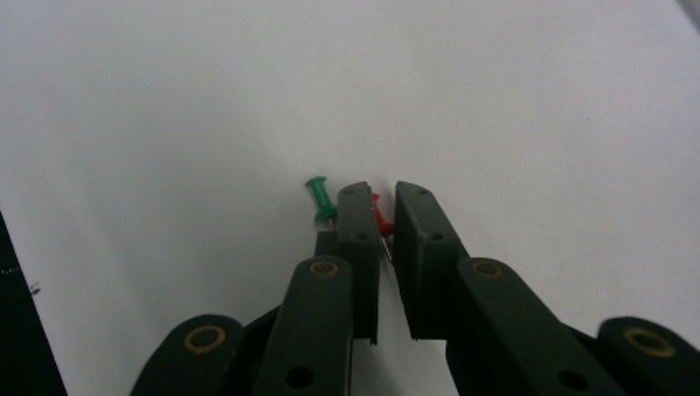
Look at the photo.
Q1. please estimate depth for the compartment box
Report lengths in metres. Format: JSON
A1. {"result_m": null}

Q2. Where in the image do you see a green plastic push pin, and how far from the camera (in metres)? Format: JSON
A2. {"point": [321, 198], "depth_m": 0.111}

Q3. depth from camera for the spot at 23,256
Report lengths in metres. Format: JSON
A3. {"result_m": 0.112}

